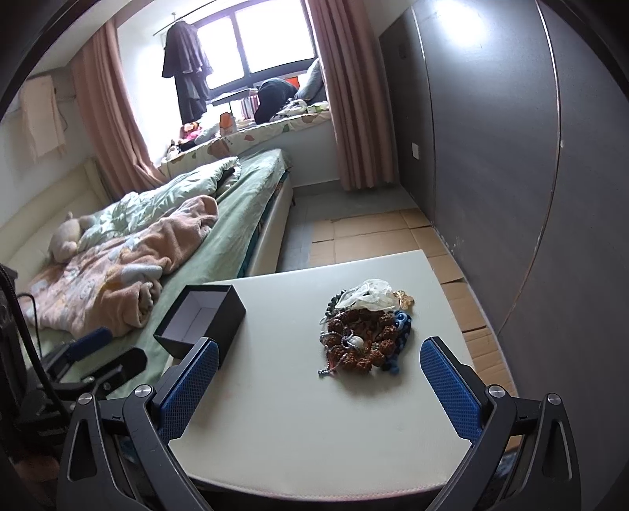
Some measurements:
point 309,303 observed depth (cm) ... 36.9
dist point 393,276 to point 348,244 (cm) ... 88.8
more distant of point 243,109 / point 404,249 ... point 243,109
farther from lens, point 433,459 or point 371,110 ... point 371,110
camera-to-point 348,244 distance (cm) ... 124.5
